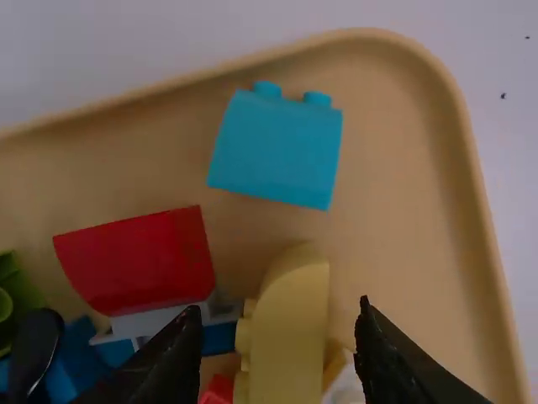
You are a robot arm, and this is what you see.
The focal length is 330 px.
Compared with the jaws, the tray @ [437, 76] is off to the right.
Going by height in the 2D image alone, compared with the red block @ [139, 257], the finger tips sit lower.
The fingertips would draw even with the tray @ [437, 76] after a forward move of 41 mm.
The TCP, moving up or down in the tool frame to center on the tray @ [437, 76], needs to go 64 mm up.
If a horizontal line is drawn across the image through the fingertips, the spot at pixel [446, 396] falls below it.
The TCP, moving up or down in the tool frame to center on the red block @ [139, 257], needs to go 19 mm up.
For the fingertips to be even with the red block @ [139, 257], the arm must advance 6 mm.
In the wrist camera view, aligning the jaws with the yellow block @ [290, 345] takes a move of 3 mm to the right and 1 mm down.
